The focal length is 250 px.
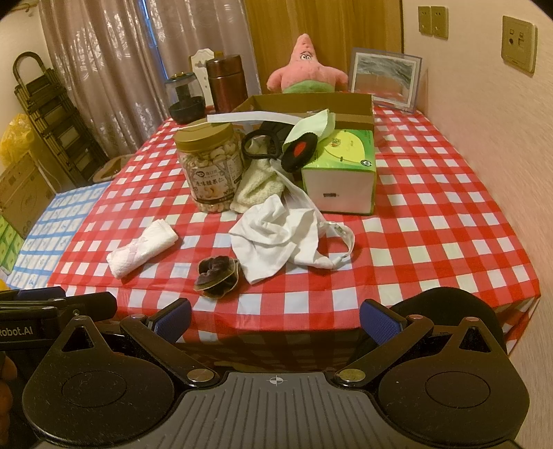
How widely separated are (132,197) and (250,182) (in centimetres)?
30.0

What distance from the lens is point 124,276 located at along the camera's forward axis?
0.341 m

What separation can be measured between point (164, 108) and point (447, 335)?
6.703ft

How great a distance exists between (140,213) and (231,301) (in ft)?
0.959

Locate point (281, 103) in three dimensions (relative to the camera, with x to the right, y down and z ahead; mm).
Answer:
(16, -384, 658)

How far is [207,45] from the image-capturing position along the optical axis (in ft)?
4.251

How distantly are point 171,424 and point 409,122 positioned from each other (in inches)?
28.80

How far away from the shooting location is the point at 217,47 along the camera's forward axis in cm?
133.4

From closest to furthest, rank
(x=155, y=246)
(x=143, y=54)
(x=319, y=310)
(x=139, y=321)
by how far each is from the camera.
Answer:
(x=139, y=321) → (x=319, y=310) → (x=155, y=246) → (x=143, y=54)

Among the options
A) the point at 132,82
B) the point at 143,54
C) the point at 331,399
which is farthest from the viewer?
the point at 132,82

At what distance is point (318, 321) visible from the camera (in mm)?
266

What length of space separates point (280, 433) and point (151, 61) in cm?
201.0

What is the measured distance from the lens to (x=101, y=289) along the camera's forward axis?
332 mm

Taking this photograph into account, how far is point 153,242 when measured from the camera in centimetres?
36.4

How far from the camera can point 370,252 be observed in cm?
31.5

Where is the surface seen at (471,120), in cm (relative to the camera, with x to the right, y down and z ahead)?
(40.4, -24.6, 37.8)

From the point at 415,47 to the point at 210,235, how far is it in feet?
2.586

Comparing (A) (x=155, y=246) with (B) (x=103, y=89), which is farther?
(B) (x=103, y=89)

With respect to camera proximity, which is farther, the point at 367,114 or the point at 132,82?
the point at 132,82

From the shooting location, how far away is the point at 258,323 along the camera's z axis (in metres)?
0.275

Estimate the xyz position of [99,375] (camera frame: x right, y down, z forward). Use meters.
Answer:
(-0.045, 0.035, 0.047)

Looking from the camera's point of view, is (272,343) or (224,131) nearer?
(272,343)

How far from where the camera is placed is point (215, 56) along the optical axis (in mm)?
1027
